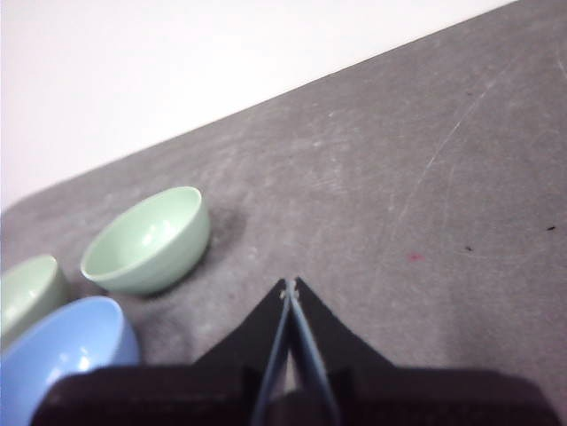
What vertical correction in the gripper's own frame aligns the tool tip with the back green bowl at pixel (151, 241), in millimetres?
Down 128 mm
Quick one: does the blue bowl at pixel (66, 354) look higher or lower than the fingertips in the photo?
Lower
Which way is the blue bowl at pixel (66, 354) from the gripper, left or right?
Left
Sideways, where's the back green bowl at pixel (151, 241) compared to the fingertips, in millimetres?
Left 160 mm
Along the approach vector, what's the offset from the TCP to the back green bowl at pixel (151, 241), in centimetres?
30.6 cm
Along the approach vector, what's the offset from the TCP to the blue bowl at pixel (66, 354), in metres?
0.160 m
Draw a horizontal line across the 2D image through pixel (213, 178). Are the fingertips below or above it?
Below
